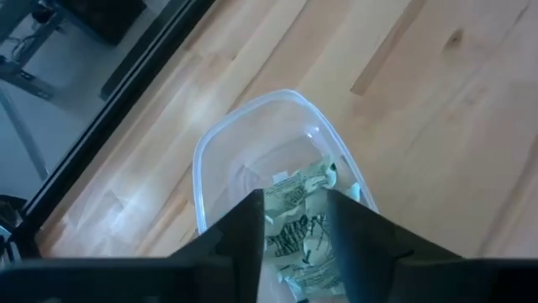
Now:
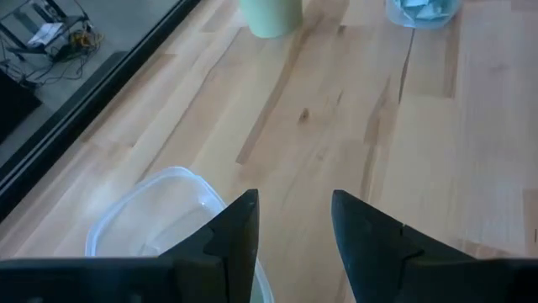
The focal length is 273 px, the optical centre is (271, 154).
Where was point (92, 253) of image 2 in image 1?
[200, 170]
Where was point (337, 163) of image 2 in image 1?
[496, 112]
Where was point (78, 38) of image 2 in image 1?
out of view
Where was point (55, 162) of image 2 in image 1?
[161, 69]
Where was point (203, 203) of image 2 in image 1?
[309, 134]
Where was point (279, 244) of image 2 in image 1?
[395, 198]
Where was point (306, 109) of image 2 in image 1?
[459, 30]
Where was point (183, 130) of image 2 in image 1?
[290, 46]
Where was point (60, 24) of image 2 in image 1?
out of view
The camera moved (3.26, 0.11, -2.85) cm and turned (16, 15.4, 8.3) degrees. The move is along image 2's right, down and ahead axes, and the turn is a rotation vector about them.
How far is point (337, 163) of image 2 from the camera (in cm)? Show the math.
Match in image 1: (496, 112)
Lens distortion: small
Without the rotation = (496, 112) rotated by (-16, -15.4, -8.3) degrees = (389, 167)
Parallax in x = 389 − 337 = 52 px
Pixels from centre = 389 − 271 = 118 px
Depth = (focal length × move right − pixels from centre × move ahead) / parallax = (273 × 3.26 − 118 × (-2.85)) / 52 = (889.98 − (-336.3)) / 52 = 1226.28 / 52 = 23.6 cm
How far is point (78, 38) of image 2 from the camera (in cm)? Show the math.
Match in image 1: out of view, so can't triangulate
Estimated depth ≈ 250.3 cm
